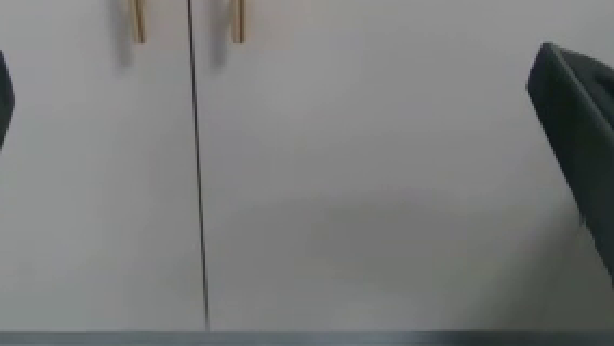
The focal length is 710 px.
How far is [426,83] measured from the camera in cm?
62.9

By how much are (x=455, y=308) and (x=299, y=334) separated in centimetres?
22.6

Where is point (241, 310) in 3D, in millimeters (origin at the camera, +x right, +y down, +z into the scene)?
(-82, 161, 850)

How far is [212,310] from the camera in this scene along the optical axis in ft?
2.776

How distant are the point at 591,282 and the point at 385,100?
376 mm

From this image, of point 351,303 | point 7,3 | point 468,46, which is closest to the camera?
point 7,3

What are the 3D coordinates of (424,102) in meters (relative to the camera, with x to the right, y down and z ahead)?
(0.102, -0.064, 0.645)

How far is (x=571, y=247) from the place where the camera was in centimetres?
81.0

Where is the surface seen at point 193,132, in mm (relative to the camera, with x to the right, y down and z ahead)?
(-107, -37, 646)

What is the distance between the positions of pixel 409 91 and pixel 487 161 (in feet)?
0.406

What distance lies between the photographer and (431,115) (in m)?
0.657

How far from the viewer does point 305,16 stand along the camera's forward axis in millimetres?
566

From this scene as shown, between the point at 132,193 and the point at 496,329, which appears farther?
the point at 496,329

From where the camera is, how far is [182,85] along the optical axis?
0.605 metres

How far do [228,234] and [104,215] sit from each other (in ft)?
0.427

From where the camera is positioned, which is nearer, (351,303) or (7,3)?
(7,3)

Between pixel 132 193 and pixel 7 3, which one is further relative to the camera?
pixel 132 193

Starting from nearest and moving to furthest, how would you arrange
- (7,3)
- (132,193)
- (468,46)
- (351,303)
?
(7,3)
(468,46)
(132,193)
(351,303)

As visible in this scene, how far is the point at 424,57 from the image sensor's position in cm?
60.8

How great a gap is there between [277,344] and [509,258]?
0.345 metres

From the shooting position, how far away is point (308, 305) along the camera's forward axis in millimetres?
852

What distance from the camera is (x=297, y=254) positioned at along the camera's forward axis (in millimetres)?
781

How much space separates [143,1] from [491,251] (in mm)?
474
